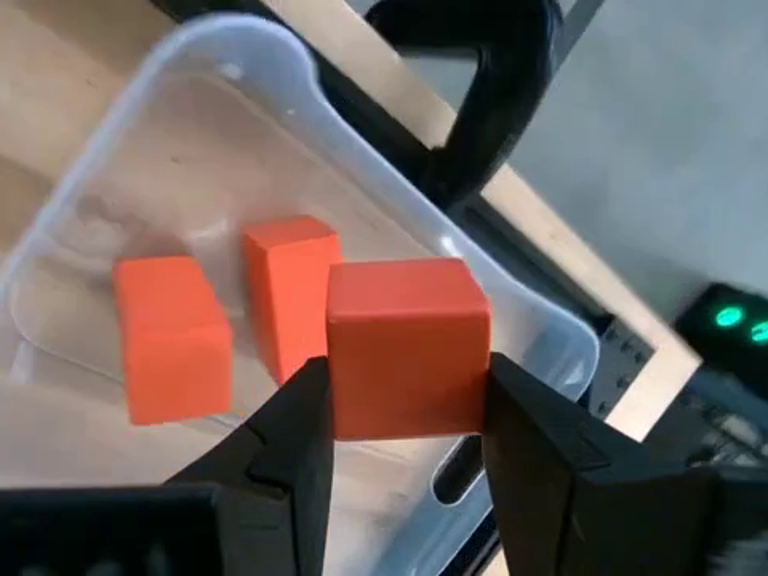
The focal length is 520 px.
Operator: Is a gripper opening of 50 mm too small to fit around the orange-red block @ column 408, row 306? Write 1 for yes and 0 for no.
Robot: 0
Operator: Suppose the red block @ column 290, row 247 doesn't move. Would the orange-red block @ column 408, row 306 have to travel farther from the camera or closer to the camera to reach it?
Robot: farther
Operator: Where the red block @ column 290, row 247 is the reference, is the orange-red block @ column 408, row 306 right or left of it in the photo?
Robot: right
